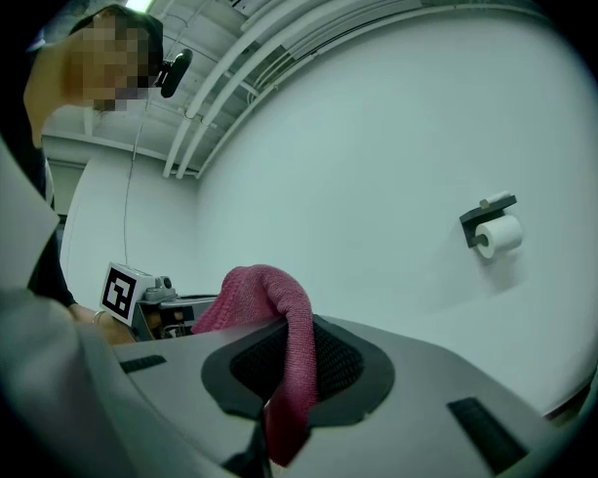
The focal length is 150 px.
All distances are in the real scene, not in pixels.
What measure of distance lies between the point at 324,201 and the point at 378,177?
0.789 ft

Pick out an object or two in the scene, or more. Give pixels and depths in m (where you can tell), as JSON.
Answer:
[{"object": "pink cloth", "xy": [270, 294], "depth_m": 0.105}, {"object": "paper roll holder", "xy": [473, 220]}]

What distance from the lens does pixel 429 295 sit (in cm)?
35.4

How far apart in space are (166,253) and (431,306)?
2123mm

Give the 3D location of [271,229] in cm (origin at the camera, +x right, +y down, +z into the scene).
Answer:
(-15.0, -5.1, 80.2)

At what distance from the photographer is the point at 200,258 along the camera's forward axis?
1485 millimetres

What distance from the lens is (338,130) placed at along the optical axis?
607 millimetres

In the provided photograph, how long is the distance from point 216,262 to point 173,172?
1.418 metres

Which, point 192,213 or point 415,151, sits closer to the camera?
point 415,151

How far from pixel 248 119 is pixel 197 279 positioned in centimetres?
180.4

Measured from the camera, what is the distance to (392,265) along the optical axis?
1.439ft

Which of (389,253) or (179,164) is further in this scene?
(179,164)

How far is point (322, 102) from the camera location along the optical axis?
67.6 centimetres

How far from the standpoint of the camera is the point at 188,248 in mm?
1539

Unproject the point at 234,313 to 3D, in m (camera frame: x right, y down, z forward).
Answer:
(-0.050, 0.058, 0.103)

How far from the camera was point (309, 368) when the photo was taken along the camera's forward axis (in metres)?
0.071

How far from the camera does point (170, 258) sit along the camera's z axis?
1337 millimetres

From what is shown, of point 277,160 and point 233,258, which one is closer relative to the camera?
point 277,160
